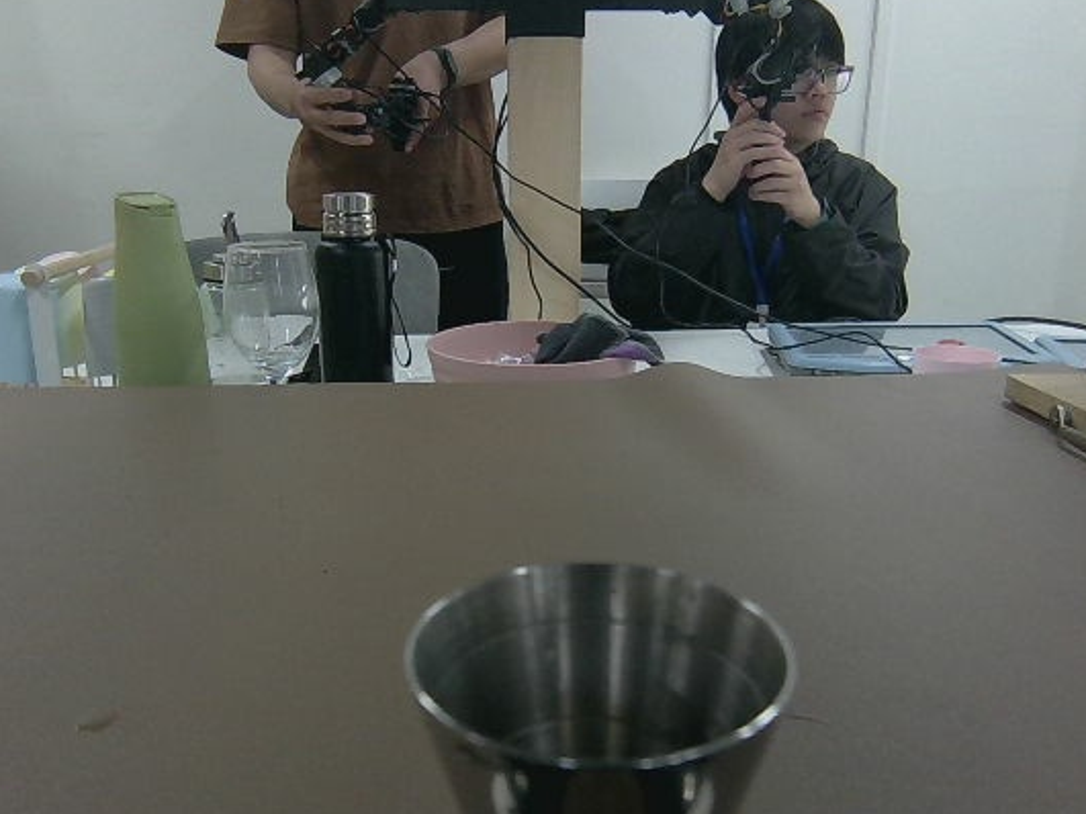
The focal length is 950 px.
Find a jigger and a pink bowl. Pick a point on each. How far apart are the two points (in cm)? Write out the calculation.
Jigger: at (602, 704), depth ≈ 19.1 cm
Pink bowl: at (461, 363), depth ≈ 80.4 cm
Gap across the image ≈ 13.2 cm
Depth gap = 80.4 − 19.1 = 61.3 cm
Distance = √(gap across the image² + depth gap²) = √(13.2² + 61.3²) = 62.7 cm
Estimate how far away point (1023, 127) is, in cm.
261.6
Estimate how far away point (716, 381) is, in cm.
69.6
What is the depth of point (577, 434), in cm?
58.4
